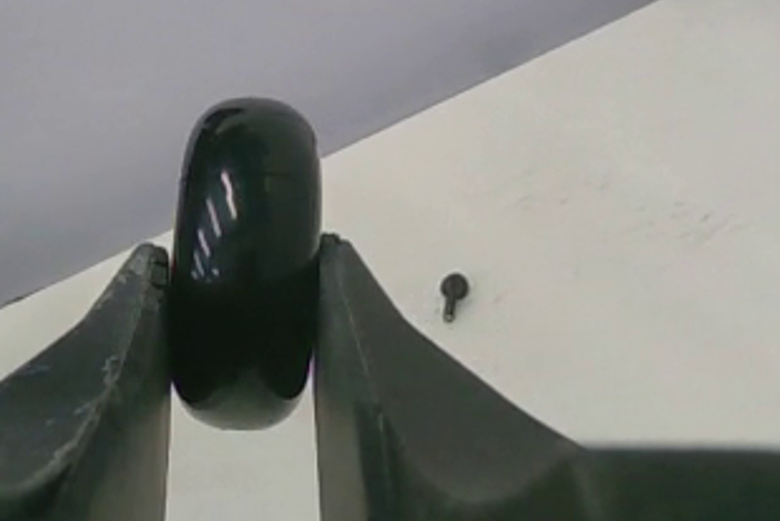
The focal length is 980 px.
Input: gripper aperture needed for the black earbud? Report lengths in centimeters. Answer in a sentence.
Output: The width of the black earbud is 1.9 cm.
Input: How long is the black earbud? Report lengths in centimeters. Answer in a sentence.
Output: The object referred to as the black earbud is roughly 4.7 cm long.
Input: How far does the black earbud lie from the point of view of this shot? Report lengths in centimeters. Answer in a sentence.
Output: From where the picture was taken, the black earbud is about 12.9 cm away.
